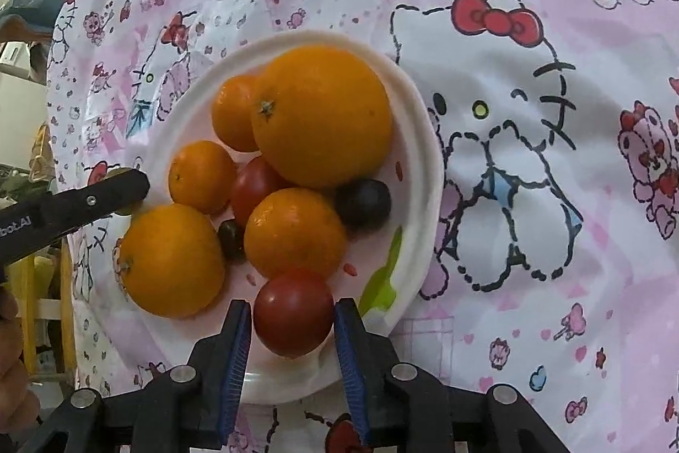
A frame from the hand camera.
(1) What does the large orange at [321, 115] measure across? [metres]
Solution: About 0.056 m across.
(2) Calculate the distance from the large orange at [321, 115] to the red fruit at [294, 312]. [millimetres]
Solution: roughly 71 mm
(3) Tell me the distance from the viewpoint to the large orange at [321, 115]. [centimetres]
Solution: It's roughly 11.8 cm from the lens.
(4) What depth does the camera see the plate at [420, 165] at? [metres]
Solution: Roughly 0.121 m from the viewpoint.
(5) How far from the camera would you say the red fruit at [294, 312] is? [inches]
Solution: 4.6 in, roughly.
